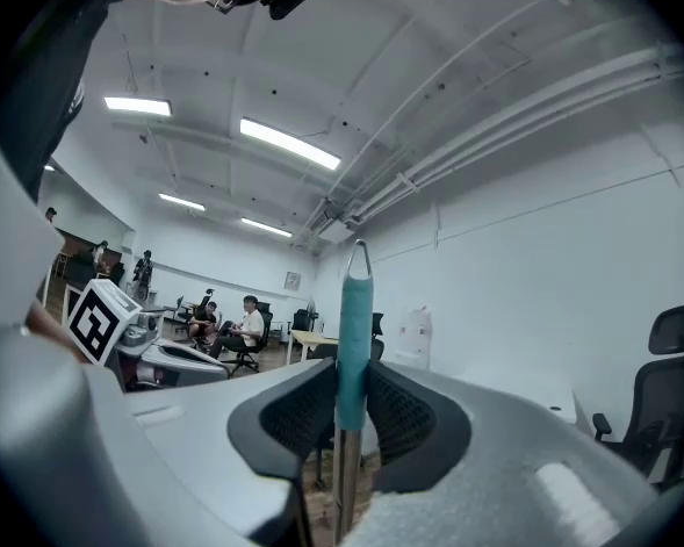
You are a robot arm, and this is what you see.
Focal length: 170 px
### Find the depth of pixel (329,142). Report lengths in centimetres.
227.9 centimetres

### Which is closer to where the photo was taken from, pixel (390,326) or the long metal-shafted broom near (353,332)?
The long metal-shafted broom near (353,332)

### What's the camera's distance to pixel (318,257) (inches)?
226.1 inches

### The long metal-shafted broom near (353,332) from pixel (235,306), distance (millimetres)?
5360 millimetres

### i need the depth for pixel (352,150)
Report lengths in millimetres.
2356 millimetres

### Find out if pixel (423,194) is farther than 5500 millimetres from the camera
No

